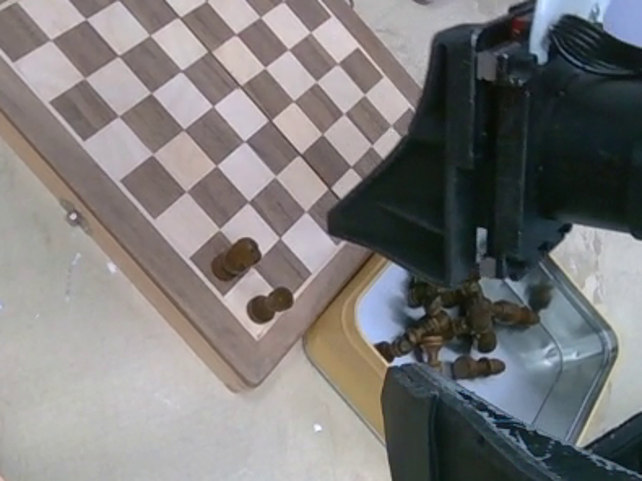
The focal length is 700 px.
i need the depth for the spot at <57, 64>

40.2 cm

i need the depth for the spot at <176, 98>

44.1 cm

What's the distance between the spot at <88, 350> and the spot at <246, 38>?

24.5 cm

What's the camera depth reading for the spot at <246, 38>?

49.1 cm

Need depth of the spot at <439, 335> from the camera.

50.6 cm

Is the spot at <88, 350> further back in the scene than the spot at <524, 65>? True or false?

True

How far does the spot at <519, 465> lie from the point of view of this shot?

9.3 cm

